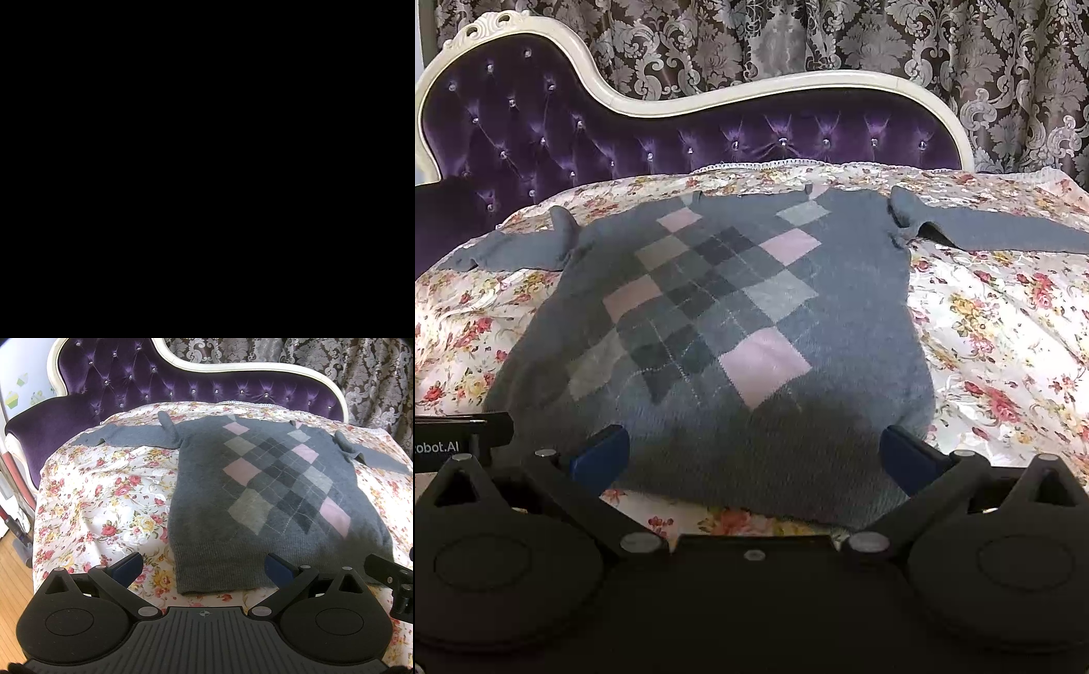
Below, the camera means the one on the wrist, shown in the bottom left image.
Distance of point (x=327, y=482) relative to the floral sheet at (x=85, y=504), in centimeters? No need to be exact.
~42 centimeters
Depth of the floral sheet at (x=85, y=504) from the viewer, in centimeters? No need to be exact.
~29 centimeters
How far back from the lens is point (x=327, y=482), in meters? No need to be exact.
~0.28 meters
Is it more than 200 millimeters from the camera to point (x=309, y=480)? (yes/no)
yes
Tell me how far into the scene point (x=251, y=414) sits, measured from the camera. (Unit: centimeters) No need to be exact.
~54 centimeters
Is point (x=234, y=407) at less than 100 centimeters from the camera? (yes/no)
yes
